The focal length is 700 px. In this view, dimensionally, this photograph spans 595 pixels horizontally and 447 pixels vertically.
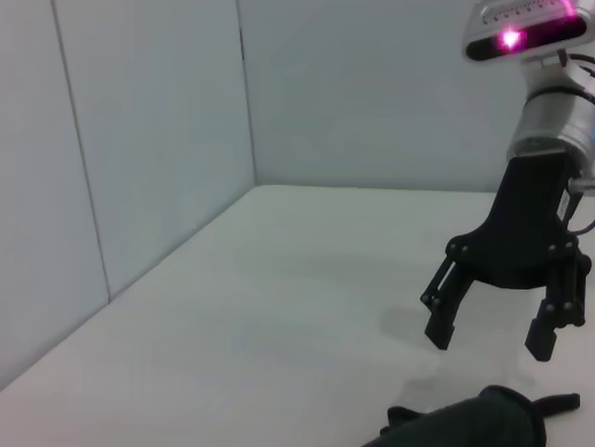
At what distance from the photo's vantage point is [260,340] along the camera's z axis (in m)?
0.636

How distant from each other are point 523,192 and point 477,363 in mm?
158

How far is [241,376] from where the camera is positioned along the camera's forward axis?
0.586 m

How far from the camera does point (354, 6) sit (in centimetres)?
89.3

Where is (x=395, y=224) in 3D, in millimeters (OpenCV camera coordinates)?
(121, 1, 869)

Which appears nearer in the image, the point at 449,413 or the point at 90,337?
the point at 449,413

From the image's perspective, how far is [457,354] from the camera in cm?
59.9

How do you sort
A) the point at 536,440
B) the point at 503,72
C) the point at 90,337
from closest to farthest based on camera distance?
1. the point at 536,440
2. the point at 90,337
3. the point at 503,72

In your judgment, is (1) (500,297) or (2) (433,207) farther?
(2) (433,207)

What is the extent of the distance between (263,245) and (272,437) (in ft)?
1.135

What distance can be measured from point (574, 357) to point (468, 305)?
0.113m

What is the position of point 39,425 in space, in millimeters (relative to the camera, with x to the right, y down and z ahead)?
(-200, 157, 541)

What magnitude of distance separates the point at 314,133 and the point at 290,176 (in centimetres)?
7.8

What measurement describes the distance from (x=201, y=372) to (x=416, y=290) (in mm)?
237

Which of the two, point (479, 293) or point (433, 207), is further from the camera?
point (433, 207)

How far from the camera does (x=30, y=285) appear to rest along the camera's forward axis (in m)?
0.613

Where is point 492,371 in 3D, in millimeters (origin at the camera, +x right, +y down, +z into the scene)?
(155, 118, 574)

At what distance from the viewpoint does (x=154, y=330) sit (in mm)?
665

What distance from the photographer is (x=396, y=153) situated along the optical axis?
95.7 centimetres

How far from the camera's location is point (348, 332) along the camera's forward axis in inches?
25.20

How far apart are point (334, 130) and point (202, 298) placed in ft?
1.174

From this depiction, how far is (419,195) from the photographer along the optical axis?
0.952 m

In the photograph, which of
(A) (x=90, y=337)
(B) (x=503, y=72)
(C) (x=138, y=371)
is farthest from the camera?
(B) (x=503, y=72)
